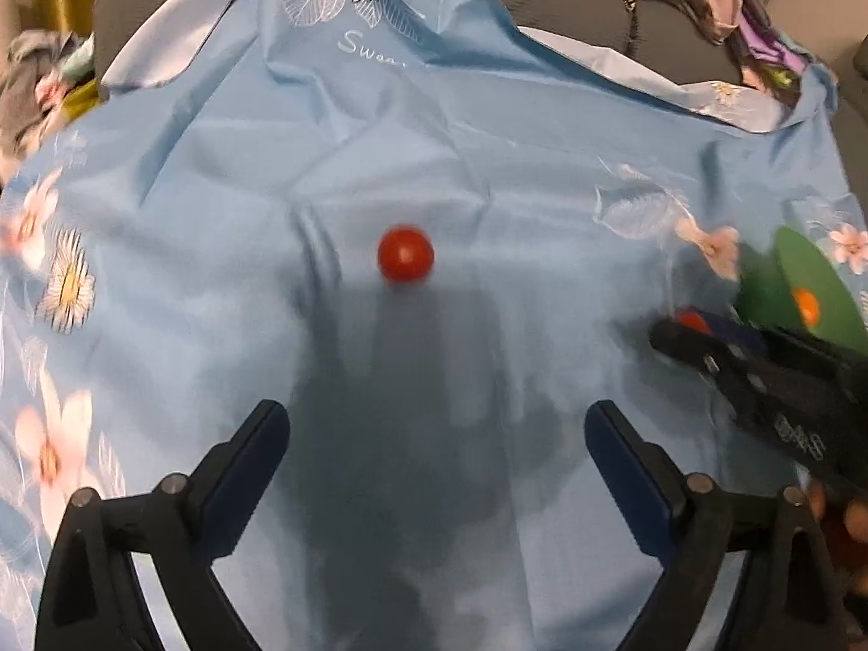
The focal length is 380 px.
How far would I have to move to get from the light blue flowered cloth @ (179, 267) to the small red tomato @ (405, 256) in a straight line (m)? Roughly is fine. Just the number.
0.12

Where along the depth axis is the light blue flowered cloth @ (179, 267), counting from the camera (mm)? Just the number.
162

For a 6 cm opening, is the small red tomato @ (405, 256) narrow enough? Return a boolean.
True

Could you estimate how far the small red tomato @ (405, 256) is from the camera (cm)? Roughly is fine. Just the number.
20

